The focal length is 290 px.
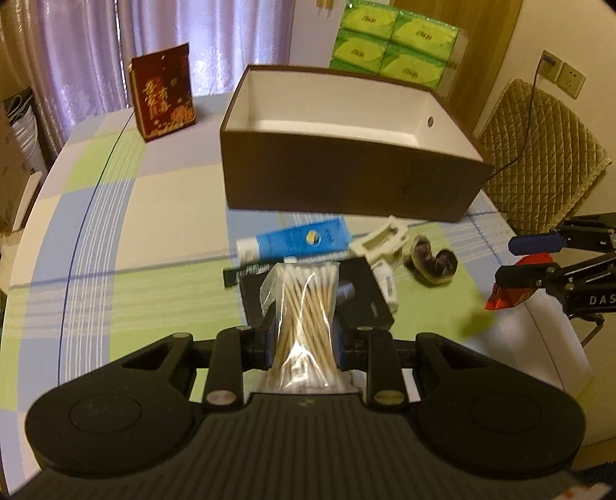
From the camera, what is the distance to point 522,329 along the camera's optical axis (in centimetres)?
29.2

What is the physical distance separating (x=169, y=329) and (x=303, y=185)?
0.723ft

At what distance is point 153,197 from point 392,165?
32.1cm

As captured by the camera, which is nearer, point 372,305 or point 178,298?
point 372,305

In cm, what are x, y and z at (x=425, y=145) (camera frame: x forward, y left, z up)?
(49.8, -23.0, 19.4)

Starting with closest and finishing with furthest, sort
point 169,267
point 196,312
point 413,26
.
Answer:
1. point 196,312
2. point 169,267
3. point 413,26

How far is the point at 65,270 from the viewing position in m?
0.271

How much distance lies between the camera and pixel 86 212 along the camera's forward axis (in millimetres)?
331

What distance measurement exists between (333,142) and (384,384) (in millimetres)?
263

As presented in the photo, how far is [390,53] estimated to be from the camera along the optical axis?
18.86 inches

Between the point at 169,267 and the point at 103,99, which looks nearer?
the point at 169,267

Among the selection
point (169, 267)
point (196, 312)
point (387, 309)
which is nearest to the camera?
point (387, 309)

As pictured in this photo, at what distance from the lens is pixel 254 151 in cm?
29.2

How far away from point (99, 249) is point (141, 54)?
1.245m

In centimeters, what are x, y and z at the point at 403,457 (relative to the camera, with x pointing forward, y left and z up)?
(4.1, -1.8, -4.0)

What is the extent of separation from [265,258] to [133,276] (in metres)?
0.158

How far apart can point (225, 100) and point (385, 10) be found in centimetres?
40.4

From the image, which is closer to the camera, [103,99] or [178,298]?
[178,298]

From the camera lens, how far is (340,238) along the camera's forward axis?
0.352 metres

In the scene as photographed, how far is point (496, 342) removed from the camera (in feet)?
0.920

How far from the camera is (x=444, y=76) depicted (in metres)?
0.450

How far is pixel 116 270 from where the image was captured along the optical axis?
0.287 meters

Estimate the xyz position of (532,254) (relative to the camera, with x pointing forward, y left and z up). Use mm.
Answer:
(200, -205, -8)
